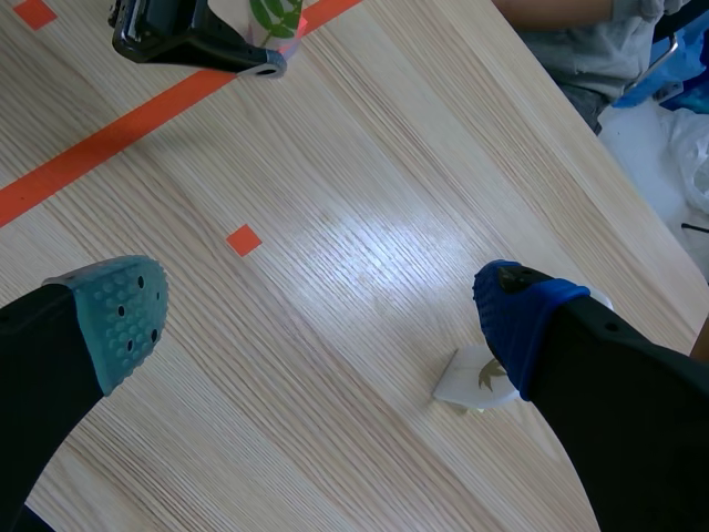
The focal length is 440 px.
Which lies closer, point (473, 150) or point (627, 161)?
point (473, 150)

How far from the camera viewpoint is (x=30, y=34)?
30.4cm

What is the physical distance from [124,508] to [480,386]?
0.257 metres

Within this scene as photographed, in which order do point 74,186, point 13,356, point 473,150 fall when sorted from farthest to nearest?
1. point 473,150
2. point 74,186
3. point 13,356

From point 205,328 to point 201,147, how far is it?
13.9 cm

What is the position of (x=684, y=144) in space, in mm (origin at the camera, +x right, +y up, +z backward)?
(1036, 381, -1370)

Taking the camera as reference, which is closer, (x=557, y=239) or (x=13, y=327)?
(x=13, y=327)

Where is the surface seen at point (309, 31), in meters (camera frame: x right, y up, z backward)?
(-0.047, 0.210, -0.391)

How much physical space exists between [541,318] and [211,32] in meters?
0.234

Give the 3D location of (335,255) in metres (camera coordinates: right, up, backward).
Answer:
(-0.022, 0.007, -0.363)

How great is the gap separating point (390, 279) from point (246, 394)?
150 millimetres

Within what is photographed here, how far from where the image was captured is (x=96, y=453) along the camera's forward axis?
0.276 metres

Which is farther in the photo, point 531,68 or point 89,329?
point 531,68

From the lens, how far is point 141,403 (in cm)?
29.1

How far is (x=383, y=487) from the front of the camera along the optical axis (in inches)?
13.52

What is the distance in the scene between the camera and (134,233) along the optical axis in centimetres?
30.7

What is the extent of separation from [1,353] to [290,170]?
0.308m

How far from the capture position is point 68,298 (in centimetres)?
8.1

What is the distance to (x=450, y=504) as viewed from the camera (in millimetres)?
362

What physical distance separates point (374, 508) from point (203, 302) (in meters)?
0.208

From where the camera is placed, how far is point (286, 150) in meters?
0.362

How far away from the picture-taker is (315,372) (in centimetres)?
33.9

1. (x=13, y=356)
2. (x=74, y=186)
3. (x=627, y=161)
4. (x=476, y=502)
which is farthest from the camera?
(x=627, y=161)
